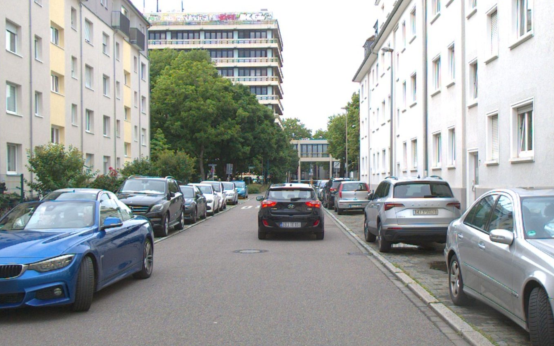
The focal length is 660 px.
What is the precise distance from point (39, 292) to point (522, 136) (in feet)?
48.4

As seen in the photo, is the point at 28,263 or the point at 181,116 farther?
the point at 181,116

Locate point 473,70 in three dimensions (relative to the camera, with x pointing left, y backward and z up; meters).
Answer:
(-7.09, -23.67, 3.52)

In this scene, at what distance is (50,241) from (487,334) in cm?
516

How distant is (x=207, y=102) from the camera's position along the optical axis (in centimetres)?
7430

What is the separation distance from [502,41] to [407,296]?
509 inches

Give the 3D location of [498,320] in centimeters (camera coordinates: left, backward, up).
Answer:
(-241, -709, -153)

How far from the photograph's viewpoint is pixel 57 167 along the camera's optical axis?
2886 centimetres

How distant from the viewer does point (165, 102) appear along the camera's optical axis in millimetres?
78580

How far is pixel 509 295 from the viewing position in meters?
6.40

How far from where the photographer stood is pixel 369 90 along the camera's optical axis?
5402 centimetres

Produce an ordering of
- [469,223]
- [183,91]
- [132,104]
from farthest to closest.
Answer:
1. [183,91]
2. [132,104]
3. [469,223]

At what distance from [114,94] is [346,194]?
2527cm

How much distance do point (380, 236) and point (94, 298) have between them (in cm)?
785

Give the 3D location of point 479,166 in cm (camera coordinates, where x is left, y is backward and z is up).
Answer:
(-676, -2187, 21)

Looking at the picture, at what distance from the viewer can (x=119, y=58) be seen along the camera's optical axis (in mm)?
51084

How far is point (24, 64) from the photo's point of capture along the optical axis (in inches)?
1300

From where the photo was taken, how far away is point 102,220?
30.3 feet

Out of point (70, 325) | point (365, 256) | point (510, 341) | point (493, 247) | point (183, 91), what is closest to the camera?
point (510, 341)

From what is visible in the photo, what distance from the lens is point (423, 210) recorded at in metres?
13.8

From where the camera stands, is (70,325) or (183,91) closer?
(70,325)

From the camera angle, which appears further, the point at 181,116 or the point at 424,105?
the point at 181,116

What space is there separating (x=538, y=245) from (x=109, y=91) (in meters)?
45.2
